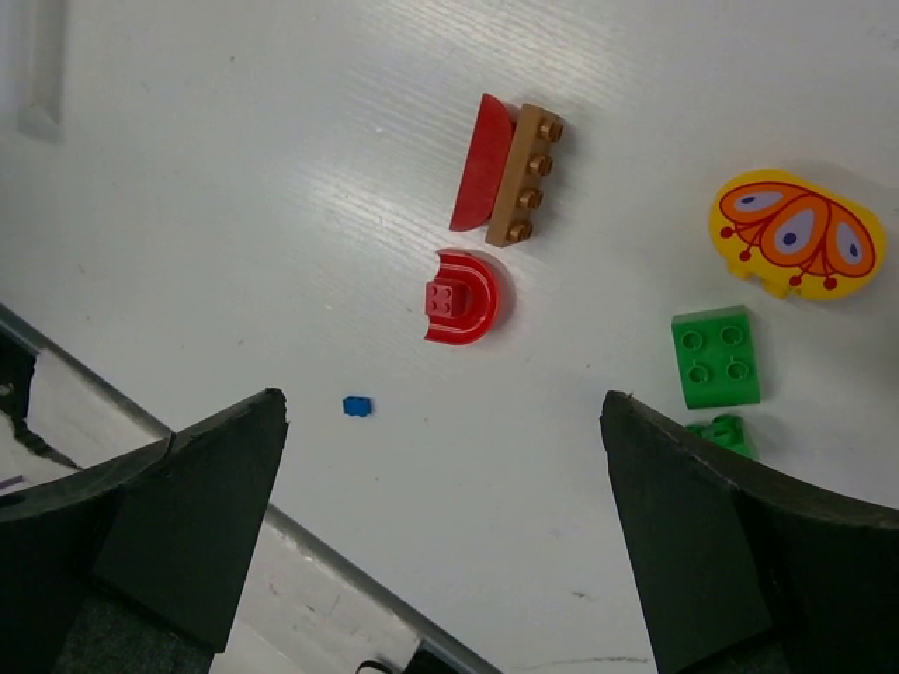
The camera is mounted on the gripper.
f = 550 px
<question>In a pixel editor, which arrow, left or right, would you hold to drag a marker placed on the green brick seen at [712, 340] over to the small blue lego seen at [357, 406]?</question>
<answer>left</answer>
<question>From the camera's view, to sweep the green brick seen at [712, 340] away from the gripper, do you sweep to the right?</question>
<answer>yes</answer>
